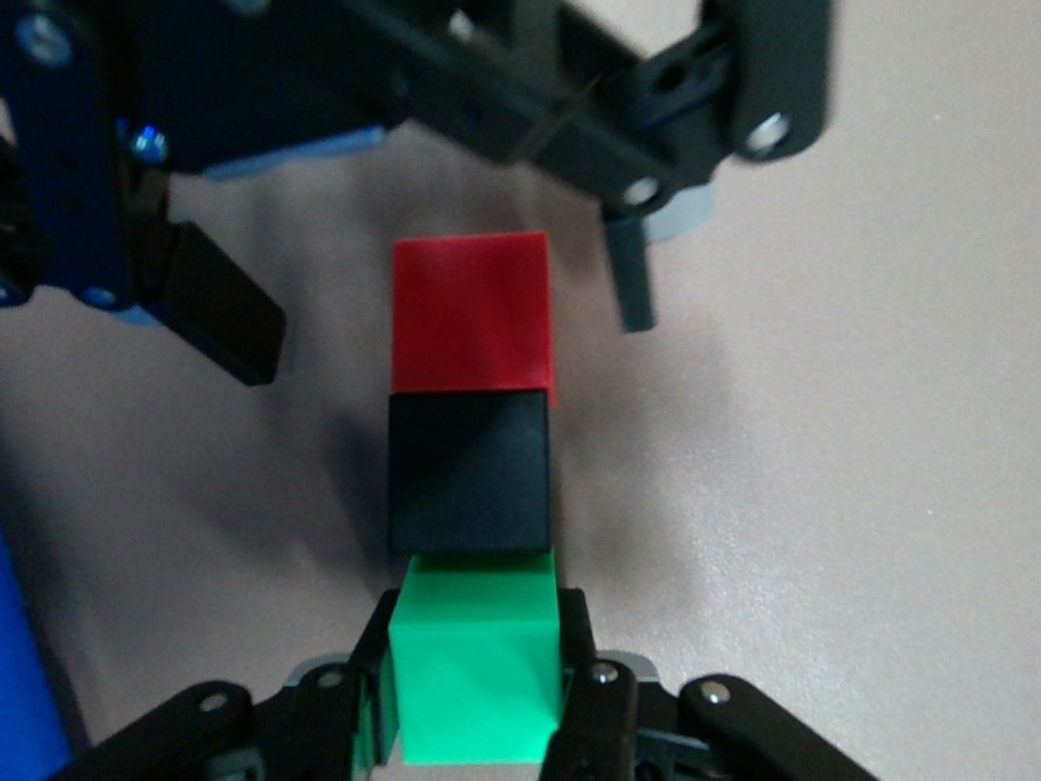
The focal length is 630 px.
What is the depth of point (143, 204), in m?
0.102
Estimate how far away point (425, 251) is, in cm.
13.7
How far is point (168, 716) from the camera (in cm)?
10.4
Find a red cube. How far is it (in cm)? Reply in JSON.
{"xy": [472, 313], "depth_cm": 13.5}
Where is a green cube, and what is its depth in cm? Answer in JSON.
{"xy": [479, 680], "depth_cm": 12.2}
